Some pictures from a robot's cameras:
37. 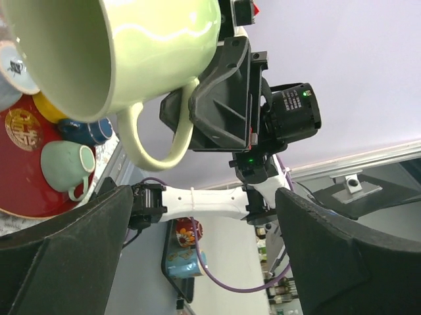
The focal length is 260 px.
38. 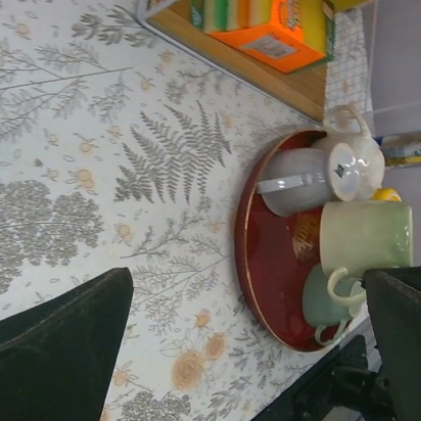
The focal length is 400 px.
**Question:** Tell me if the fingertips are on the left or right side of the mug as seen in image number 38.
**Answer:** Left

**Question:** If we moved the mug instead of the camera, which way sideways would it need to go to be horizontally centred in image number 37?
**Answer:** Right

